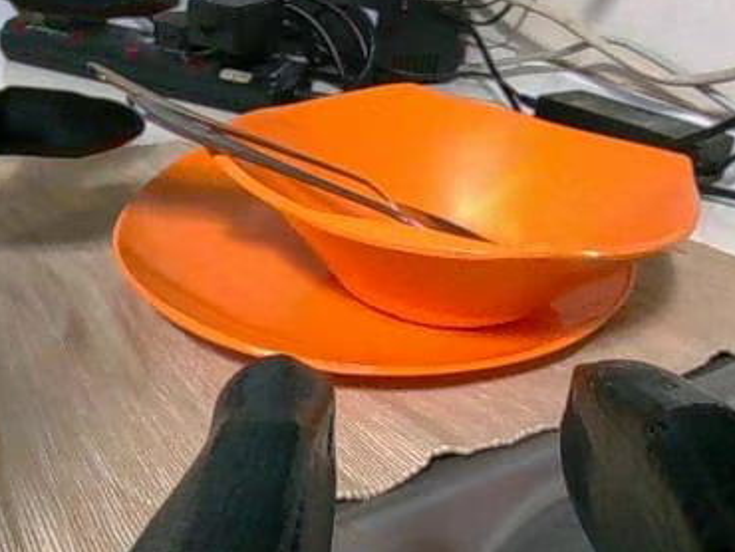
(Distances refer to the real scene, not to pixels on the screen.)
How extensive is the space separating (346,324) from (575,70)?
1.428 ft

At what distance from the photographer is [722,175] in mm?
528

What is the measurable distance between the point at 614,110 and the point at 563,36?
11.1 cm

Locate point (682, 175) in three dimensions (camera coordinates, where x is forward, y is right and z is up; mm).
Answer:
(337, 134, 43)

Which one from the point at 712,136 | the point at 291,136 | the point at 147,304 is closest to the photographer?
the point at 147,304

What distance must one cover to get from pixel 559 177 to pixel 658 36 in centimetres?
28.3

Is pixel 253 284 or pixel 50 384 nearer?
pixel 50 384

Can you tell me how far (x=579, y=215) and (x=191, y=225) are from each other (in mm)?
179

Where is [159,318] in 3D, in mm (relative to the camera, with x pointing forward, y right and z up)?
(305, -79, -16)

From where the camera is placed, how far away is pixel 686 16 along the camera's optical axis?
0.572 meters

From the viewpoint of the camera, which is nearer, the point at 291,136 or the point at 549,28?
the point at 291,136

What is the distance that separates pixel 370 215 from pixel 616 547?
26.3 centimetres

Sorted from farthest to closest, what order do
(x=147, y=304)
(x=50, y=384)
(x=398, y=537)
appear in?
(x=147, y=304), (x=50, y=384), (x=398, y=537)

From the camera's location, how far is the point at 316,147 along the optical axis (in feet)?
1.223

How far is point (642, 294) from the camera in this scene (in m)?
0.359

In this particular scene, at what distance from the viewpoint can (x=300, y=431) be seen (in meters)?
0.079

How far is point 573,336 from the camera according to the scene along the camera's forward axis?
303 millimetres

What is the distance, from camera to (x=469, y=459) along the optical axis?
0.816 ft

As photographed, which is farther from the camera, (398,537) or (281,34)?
(281,34)

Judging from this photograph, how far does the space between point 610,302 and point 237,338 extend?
15.5 cm

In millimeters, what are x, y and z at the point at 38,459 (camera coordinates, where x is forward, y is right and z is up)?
(228, -95, -53)

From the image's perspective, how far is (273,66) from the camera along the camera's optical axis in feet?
1.989

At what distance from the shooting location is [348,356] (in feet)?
0.918
